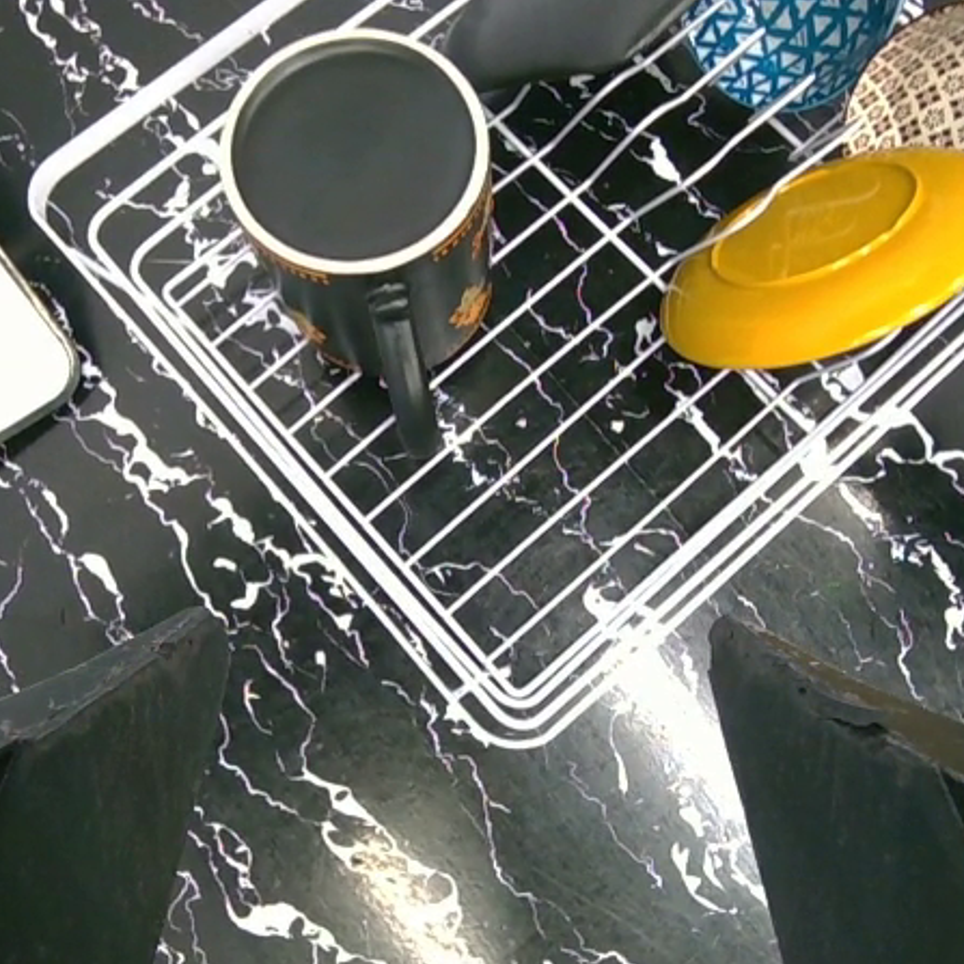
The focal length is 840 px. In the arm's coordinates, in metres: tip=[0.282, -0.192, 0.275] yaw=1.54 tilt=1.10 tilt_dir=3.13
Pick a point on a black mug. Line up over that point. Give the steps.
Black mug: at (356, 175)
Spot straight below the gripper: (490, 690)
Offset right in the image ≈ -0.050 m
Offset up in the image ≈ 0.183 m
Image right, in the arm's axes = (cos(yaw), sin(yaw)) = (cos(1.54), sin(1.54)) = (0.031, 1.000)
Image up, in the arm's axes = (-sin(yaw), cos(yaw)) = (-1.000, 0.031)
Move = offset right × image right + offset up × image up = -0.050 × (0.031, 1.000) + 0.183 × (-1.000, 0.031) = (-0.185, -0.044) m
New position = tip + move = (0.282, -0.192) + (-0.185, -0.044) = (0.097, -0.236) m
Distance to move = √((-0.185)² + (-0.044)²) = 0.190 m
Lined up already (within 0.02 m)? 0.190 ≥ 0.02, so no
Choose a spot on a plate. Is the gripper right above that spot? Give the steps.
Plate: at (870, 240)
Spot straight below the gripper: (490, 690)
Offset right in the image ≈ 0.150 m
Offset up in the image ≈ 0.171 m
Image right, in the arm's axes = (cos(yaw), sin(yaw)) = (cos(1.54), sin(1.54)) = (0.031, 1.000)
Image up, in the arm's axes = (-sin(yaw), cos(yaw)) = (-1.000, 0.031)
Move = offset right × image right + offset up × image up = 0.150 × (0.031, 1.000) + 0.171 × (-1.000, 0.031) = (-0.166, 0.155) m
New position = tip + move = (0.282, -0.192) + (-0.166, 0.155) = (0.116, -0.037) m
Distance to move = √((-0.166)² + 0.155²) = 0.227 m
Lined up (within 0.02 m)? 0.227 ≥ 0.02, so no
